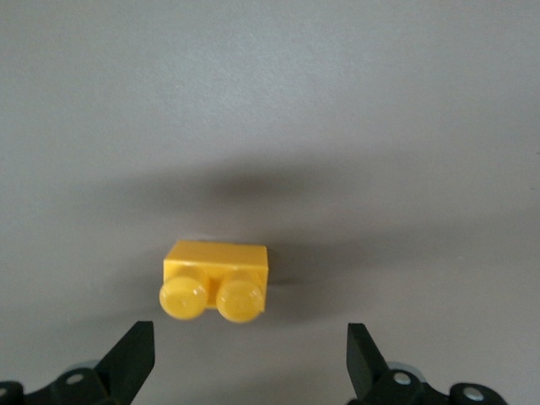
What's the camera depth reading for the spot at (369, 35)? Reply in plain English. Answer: The spot at (369, 35) appears at a camera distance of 8.1 inches.
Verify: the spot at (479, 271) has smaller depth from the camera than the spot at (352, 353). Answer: Nope
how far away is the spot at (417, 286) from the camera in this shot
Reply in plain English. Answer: Measured from the camera, the spot at (417, 286) is 9.8 inches away.
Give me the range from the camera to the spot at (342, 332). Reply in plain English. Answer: Seen from the camera, the spot at (342, 332) lies at a depth of 9.9 inches.
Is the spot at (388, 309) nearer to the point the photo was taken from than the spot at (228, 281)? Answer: Nope
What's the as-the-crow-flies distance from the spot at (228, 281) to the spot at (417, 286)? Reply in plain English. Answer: The spot at (228, 281) and the spot at (417, 286) sit about 5.9 inches from each other.
